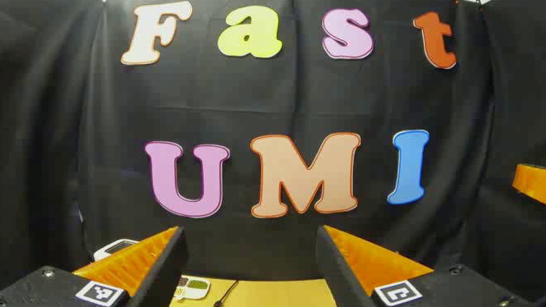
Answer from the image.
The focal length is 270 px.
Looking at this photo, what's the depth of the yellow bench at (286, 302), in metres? Around 0.739 metres
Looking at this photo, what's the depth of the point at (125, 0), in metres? Around 0.836 metres
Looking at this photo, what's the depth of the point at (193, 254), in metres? Around 0.857 metres
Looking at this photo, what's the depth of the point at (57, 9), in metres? Around 0.608 metres
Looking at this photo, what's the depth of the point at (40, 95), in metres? Around 0.631 metres
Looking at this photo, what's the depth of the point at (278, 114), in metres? Around 0.811 metres
